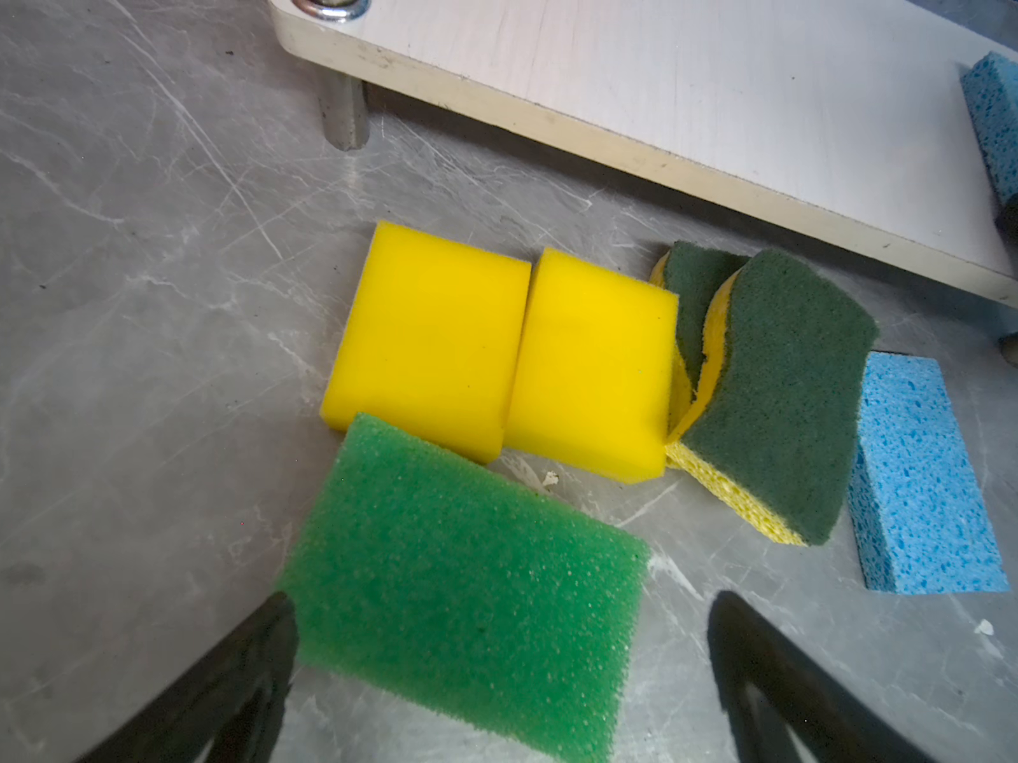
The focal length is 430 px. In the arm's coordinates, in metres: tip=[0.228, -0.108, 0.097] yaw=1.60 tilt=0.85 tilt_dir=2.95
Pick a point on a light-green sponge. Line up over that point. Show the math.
Light-green sponge: at (464, 573)
Going straight down, the gripper lands at: (465, 599)
Error right in the picture: about -0.001 m
Error up in the picture: about 0.007 m
Picture right, in the arm's axes = (cos(yaw), sin(yaw)) = (cos(1.60), sin(1.60)) = (-0.029, 1.000)
Picture up, in the arm's axes = (-sin(yaw), cos(yaw)) = (-1.000, -0.029)
Move = error right * picture right + error up * picture up = -0.001 * (-0.029, 1.000) + 0.007 * (-1.000, -0.029) = (-0.007, -0.001) m
Goal = tip + move = (0.228, -0.108) + (-0.007, -0.001) = (0.221, -0.109) m
Distance to move = sqrt((-0.007)^2 + (-0.001)^2) = 0.007 m
Lined up already (within 0.02 m)? 0.007 < 0.02, so yes
